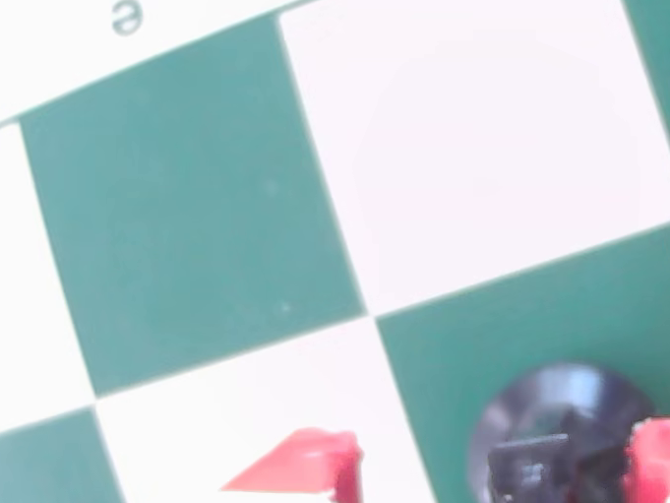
The distance between the lens and the spot at pixel x=518, y=210 is 14 cm.
In camera coordinates, the spot at pixel x=504, y=396 has a depth of 13 cm.
From the lens, the spot at pixel x=90, y=259 is about 15 cm away.
The spot at pixel x=524, y=404 appears at a camera distance of 13 cm.
The camera is separated from the spot at pixel x=374, y=294 by 14 cm.
Seen from the camera, the spot at pixel x=337, y=174 lies at a depth of 14 cm.
